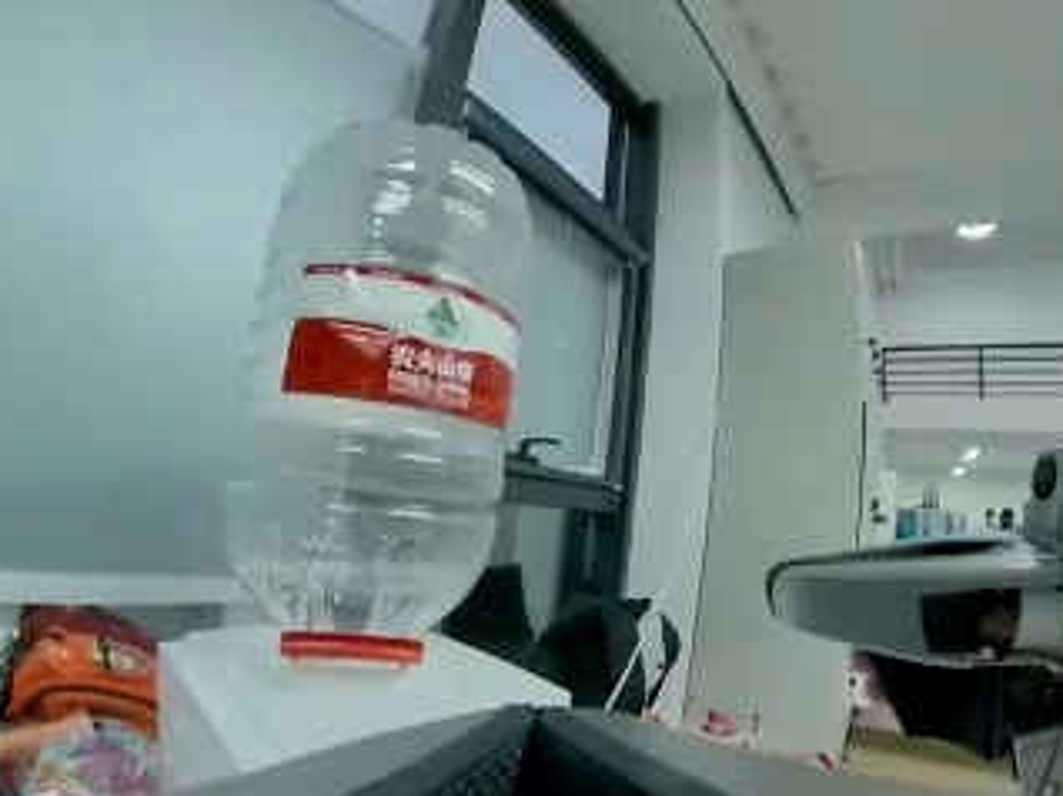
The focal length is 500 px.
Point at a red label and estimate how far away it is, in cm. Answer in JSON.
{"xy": [339, 359], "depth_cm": 32.4}
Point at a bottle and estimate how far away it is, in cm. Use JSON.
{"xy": [362, 503], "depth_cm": 33.7}
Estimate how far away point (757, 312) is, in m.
1.315
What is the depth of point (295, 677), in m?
0.336
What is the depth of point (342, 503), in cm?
33.3
